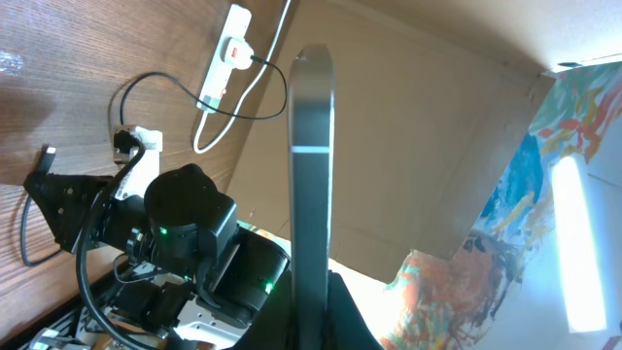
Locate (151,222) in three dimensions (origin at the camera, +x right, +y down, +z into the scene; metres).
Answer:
(-0.125, 0.036, 0.245)

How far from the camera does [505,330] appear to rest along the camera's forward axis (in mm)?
2649

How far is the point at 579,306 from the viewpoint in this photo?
5.477 ft

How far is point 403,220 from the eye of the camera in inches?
40.80

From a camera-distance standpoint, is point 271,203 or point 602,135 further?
point 602,135

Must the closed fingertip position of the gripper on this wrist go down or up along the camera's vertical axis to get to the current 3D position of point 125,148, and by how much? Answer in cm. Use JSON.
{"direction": "up", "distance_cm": 6.2}

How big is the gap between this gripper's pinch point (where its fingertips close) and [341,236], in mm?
991

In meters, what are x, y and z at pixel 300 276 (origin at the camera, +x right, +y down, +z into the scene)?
(-0.002, 0.023, 0.072)

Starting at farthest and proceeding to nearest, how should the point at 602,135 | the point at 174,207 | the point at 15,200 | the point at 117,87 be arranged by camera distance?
the point at 602,135, the point at 117,87, the point at 15,200, the point at 174,207

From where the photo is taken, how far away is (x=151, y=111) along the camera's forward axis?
47.8 cm

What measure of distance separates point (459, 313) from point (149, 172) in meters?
2.98

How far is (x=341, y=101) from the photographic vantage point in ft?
3.20

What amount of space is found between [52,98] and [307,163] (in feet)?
1.21

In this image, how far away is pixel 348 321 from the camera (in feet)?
0.21

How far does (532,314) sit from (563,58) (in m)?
2.61

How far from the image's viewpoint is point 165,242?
10.15 inches

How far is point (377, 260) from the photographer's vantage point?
1.07m

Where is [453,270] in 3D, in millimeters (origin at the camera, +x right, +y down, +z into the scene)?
(1180, 790, 2609)

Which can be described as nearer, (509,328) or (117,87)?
(117,87)

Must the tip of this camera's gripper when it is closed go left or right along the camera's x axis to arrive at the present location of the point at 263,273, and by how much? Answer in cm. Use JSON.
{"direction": "left", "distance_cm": 4.7}

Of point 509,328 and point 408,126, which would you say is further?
point 509,328

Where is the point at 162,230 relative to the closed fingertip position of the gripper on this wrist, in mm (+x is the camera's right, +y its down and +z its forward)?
(-115, 9, 149)

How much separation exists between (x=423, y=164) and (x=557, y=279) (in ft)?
7.94

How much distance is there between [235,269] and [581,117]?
2953 millimetres

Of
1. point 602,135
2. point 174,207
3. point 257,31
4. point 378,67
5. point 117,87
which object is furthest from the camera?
point 602,135

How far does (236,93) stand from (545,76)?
878 mm

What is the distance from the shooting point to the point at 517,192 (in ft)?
8.06
